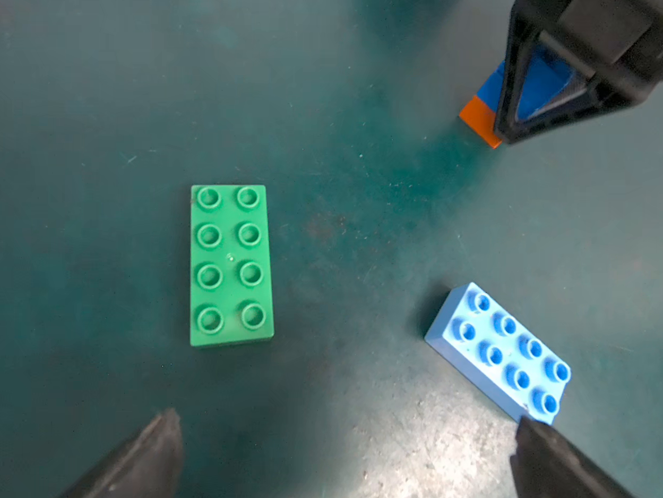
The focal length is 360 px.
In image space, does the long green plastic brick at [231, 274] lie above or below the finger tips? Above.
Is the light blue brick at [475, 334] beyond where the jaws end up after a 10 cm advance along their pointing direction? No.
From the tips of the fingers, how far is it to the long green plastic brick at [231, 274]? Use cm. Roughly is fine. 8 cm.
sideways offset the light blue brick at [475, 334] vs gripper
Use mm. Right: 57 mm.
